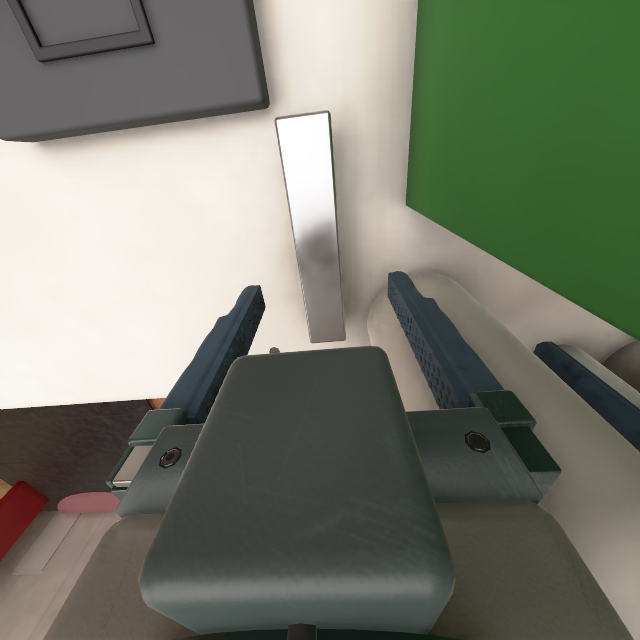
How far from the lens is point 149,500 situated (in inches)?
2.02

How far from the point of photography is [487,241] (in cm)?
9.2

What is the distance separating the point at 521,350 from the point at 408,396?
0.060 metres

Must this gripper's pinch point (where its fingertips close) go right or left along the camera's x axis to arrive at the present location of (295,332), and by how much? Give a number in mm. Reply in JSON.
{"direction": "left", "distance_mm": 27}

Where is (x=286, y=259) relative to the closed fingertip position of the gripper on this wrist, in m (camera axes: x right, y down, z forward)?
(-0.030, -0.030, 0.043)

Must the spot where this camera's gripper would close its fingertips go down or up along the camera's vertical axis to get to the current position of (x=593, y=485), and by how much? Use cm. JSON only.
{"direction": "down", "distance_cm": 6.7}

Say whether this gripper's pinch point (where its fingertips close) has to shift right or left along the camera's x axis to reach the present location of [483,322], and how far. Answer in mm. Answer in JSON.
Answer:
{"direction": "right", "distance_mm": 91}

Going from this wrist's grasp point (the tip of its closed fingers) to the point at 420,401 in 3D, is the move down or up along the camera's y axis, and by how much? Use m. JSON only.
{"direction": "down", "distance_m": 0.059}

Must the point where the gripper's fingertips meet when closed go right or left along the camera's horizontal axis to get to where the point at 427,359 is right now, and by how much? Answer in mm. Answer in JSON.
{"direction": "right", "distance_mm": 39}

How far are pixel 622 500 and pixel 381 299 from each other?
0.524 ft

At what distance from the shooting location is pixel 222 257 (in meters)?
0.210

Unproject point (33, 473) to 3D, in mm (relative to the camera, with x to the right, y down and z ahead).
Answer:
(-2229, 1194, 2007)

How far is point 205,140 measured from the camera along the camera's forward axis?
0.552 feet

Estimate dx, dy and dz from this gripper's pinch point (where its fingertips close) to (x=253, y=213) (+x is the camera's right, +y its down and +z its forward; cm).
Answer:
(-5.2, -6.0, 2.4)

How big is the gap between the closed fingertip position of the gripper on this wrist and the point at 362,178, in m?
0.084

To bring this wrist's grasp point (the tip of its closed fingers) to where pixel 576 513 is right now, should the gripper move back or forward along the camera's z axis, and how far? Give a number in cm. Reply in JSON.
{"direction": "back", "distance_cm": 9.7}

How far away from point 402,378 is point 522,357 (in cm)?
5.7

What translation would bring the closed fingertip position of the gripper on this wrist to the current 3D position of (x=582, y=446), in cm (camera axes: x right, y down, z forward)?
(8.2, 6.0, -8.4)

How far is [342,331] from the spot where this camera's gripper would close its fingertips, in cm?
5.0

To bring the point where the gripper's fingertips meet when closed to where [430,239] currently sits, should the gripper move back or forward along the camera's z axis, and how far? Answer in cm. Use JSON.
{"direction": "forward", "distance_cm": 3.3}
